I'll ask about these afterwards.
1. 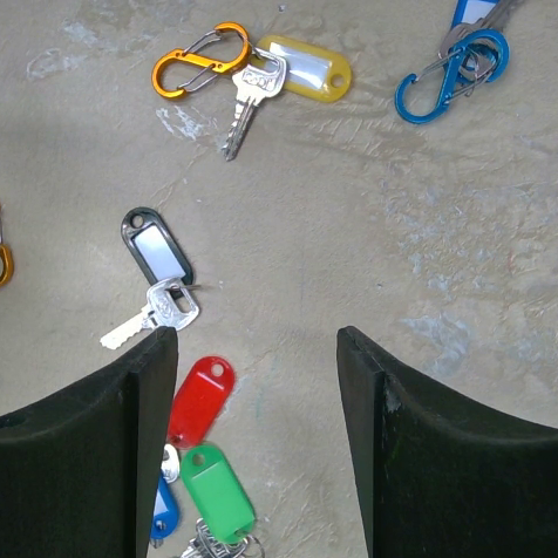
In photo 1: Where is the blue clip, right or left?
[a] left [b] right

[b]

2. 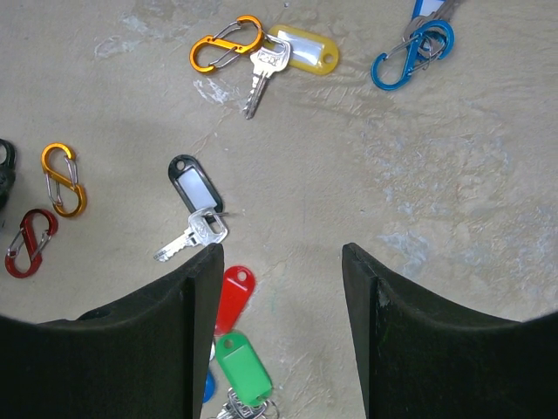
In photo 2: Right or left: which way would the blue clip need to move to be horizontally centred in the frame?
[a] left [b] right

[a]

